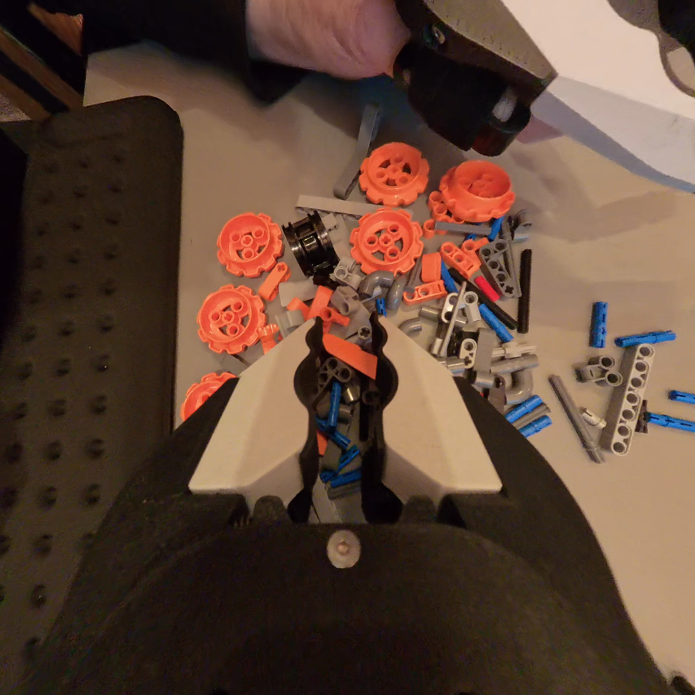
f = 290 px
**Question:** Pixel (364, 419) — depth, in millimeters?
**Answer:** About 152mm from the camera.

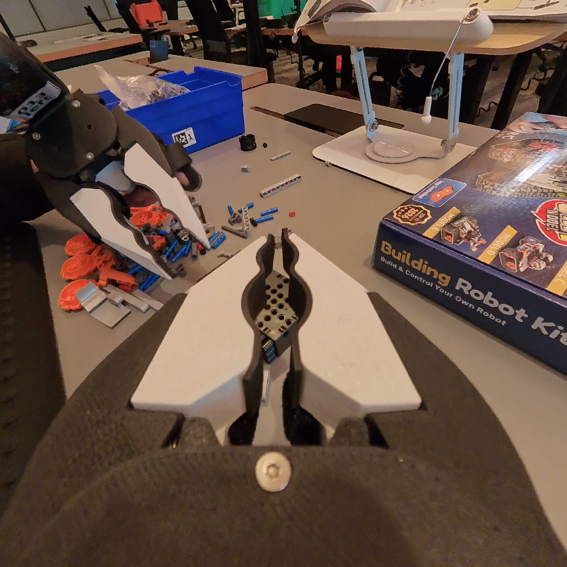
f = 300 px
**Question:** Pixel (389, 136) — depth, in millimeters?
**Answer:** About 502mm from the camera.

